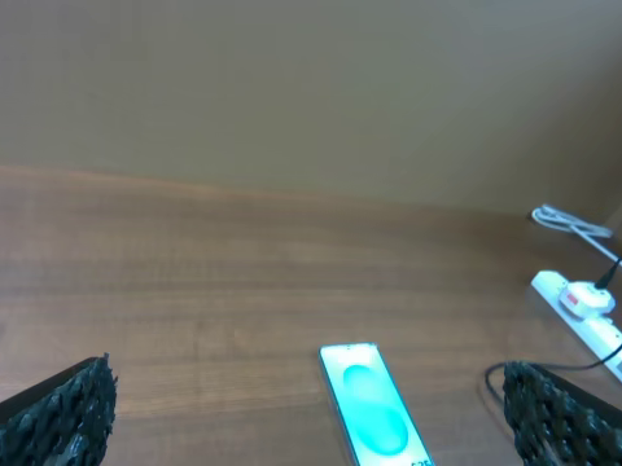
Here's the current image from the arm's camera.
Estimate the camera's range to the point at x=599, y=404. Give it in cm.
about 7.1 cm

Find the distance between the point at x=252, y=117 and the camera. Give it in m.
about 0.607 m

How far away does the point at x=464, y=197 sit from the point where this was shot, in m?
about 0.822 m

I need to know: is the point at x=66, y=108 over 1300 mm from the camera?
no

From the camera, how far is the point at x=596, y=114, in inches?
about 30.7 in

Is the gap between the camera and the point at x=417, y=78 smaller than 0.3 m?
no

